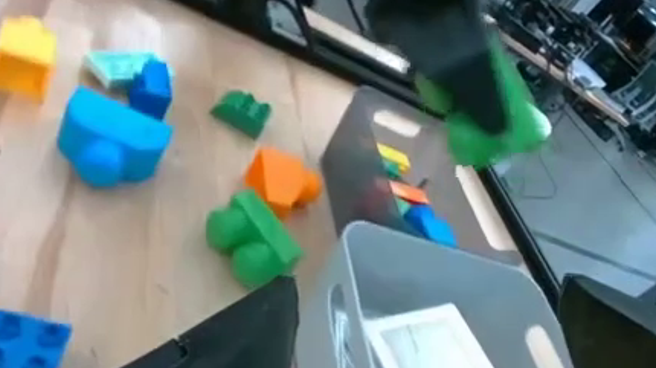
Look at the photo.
how far to the blue brick at <12, 362> from the fingertips
I need it in mm. A rough figure will do.

approximately 198 mm

For the next grasp on the small green brick at <249, 237>, shift left or shift right?

left

Is the orange brick at <287, 184> less than 400 mm from the gripper's fingertips? Write 1 for yes and 0 for no.

1

how much further forward from the gripper tips to the small green brick at <249, 237>
I need it in mm. A rough figure will do.

approximately 212 mm

